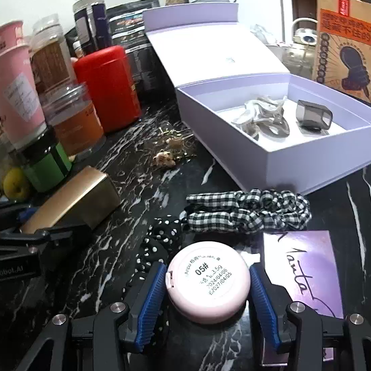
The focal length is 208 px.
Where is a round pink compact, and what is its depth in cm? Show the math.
Position in the image: (209, 282)
Edges: (165, 282), (250, 282)
Size in the image = 250 − 165 = 85 px
Real size ≈ 4.7 cm
Distance from the camera = focal length × real size / size in the image = 208 × 4.7 / 85 = 11.5 cm
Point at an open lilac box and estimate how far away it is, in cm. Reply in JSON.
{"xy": [283, 133], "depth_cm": 23.6}
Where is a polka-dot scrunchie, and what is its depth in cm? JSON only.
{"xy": [158, 241], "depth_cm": 13.0}
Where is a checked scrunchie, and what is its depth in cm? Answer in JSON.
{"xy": [249, 211], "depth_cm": 14.2}
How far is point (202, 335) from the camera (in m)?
0.11
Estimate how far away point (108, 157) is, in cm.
26.4
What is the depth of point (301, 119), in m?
0.24
